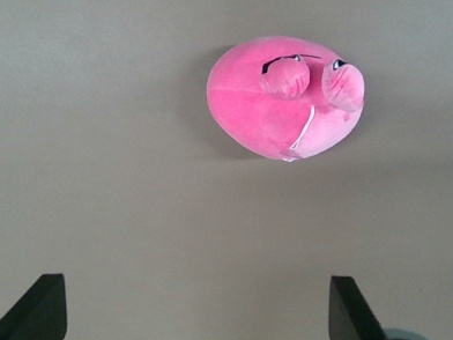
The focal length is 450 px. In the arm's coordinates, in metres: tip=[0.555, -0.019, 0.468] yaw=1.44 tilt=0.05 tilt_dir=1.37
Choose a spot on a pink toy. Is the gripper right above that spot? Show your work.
Pink toy: pixel (284, 94)
Where the gripper would land: (203, 147)
Gap right in the picture ≈ 0.082 m
Gap up in the picture ≈ 0.073 m
Picture right, in the arm's axes = (cos(yaw), sin(yaw)) = (cos(1.44), sin(1.44)) = (0.130, 0.991)
Picture up, in the arm's axes = (-sin(yaw), cos(yaw)) = (-0.991, 0.130)
Move = gap right × picture right + gap up × picture up = 0.082 × (0.130, 0.991) + 0.073 × (-0.991, 0.130) = (-0.062, 0.091) m
Target = tip + move = (0.555, -0.019) + (-0.062, 0.091) = (0.493, 0.072) m
Distance to move = √((-0.062)² + 0.091²) = 0.110 m
Lined up (within 0.02 m)? 0.110 ≥ 0.02, so no
